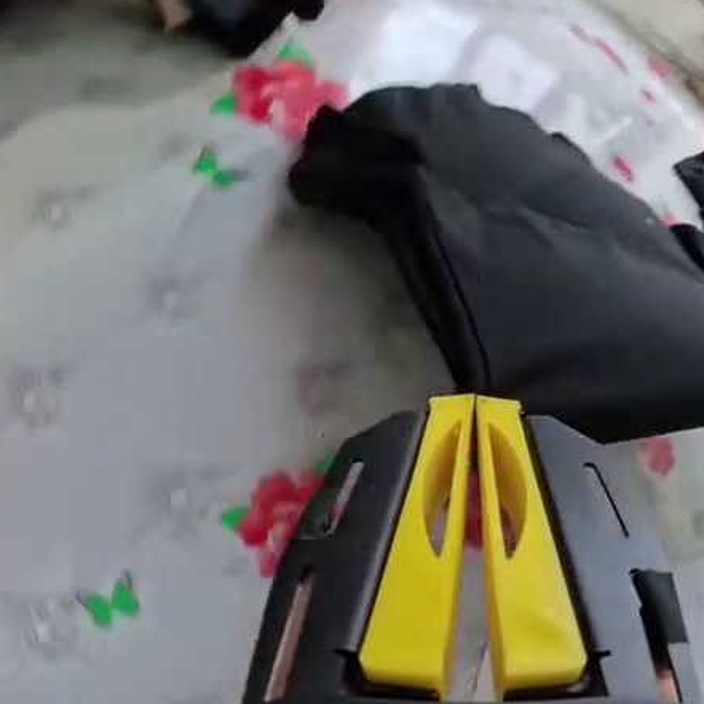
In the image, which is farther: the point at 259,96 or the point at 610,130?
the point at 610,130

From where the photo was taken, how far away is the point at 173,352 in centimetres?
34.5

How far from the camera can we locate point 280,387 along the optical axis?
36.4cm

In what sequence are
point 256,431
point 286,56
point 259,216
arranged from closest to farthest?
point 256,431
point 259,216
point 286,56

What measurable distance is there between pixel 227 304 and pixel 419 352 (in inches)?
7.02

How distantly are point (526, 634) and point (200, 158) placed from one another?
46.9 centimetres

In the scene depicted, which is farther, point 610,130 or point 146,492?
point 610,130

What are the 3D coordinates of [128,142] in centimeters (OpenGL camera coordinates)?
(-22.6, 20.0, -39.9)

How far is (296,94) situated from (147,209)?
0.244 meters

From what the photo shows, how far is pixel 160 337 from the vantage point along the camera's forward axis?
1.130ft

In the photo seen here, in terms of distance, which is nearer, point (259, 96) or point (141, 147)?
point (141, 147)

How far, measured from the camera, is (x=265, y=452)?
339 mm

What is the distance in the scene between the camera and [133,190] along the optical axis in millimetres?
383

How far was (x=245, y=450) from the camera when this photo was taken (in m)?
0.334

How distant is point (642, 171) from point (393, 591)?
1160 millimetres

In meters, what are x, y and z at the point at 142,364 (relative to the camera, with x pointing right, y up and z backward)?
(-0.160, -0.006, -0.332)

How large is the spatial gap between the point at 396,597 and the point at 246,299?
0.340m

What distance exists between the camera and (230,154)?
43.7 cm

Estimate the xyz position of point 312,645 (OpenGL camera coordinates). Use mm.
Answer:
(-9, -46, -63)

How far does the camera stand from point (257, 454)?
33.6 cm

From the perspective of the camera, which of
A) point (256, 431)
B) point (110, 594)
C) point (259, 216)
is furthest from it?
point (259, 216)

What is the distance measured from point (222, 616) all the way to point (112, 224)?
31.8 centimetres

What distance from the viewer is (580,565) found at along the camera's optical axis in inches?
2.55
